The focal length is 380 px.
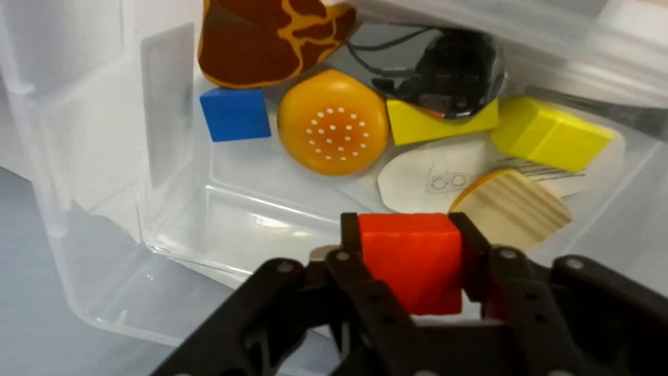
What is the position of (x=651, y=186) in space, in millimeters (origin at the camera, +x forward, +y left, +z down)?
(244, -200, -3)

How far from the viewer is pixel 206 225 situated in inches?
13.44

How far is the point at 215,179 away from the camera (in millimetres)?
304

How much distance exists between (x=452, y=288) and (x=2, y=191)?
0.397 m

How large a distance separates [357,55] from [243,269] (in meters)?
0.247

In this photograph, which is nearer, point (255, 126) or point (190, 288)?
point (255, 126)

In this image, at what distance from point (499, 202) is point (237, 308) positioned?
0.206 metres

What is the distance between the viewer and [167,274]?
372 millimetres

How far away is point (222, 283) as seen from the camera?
39.5cm

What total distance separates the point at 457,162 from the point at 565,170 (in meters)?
0.065

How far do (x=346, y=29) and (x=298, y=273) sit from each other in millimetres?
137

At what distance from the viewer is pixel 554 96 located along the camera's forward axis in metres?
0.216

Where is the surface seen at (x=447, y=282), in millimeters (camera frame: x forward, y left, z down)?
(148, -43, 35)

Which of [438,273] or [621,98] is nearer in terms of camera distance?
[438,273]

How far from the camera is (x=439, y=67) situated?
0.675 ft

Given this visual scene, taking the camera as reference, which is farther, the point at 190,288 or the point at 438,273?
the point at 190,288

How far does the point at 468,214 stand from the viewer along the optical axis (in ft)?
0.866

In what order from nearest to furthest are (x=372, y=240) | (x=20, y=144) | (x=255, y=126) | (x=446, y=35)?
(x=372, y=240)
(x=446, y=35)
(x=255, y=126)
(x=20, y=144)

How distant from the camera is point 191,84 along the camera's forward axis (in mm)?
232

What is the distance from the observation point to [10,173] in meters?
0.352

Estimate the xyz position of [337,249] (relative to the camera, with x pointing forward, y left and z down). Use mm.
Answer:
(129, 0, 20)

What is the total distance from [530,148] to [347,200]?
13.0cm

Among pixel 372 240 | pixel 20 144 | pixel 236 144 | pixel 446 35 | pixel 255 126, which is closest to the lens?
pixel 372 240
